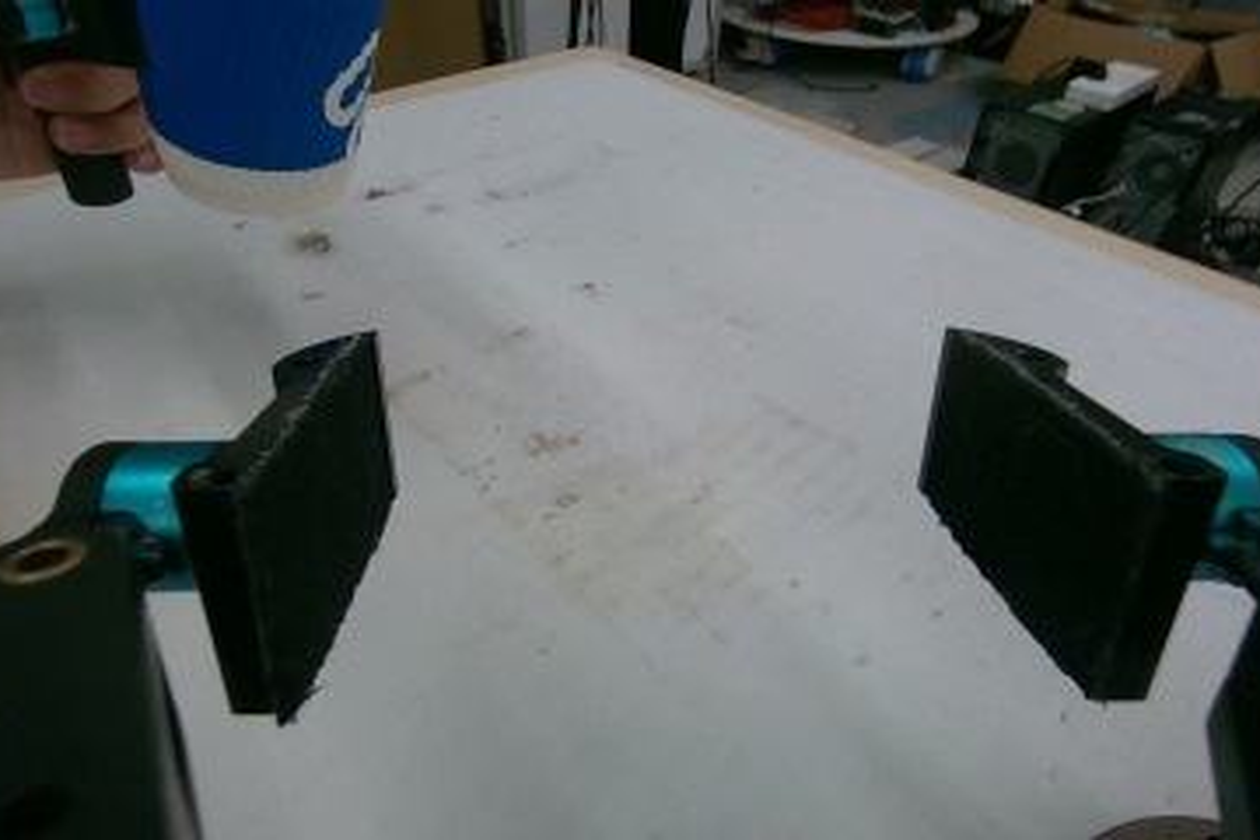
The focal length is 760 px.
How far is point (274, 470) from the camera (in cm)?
7.4
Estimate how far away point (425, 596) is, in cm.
24.3
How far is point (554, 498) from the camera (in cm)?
27.4
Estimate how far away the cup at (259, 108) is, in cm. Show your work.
True span ≈ 5.8 cm
Edges: (148, 108), (362, 108)
Span in the image = 362 − 148 = 214 px
Distance from the camera = focal length × true span ÷ span in the image = 760 × 5.8 ÷ 214 = 20.6 cm
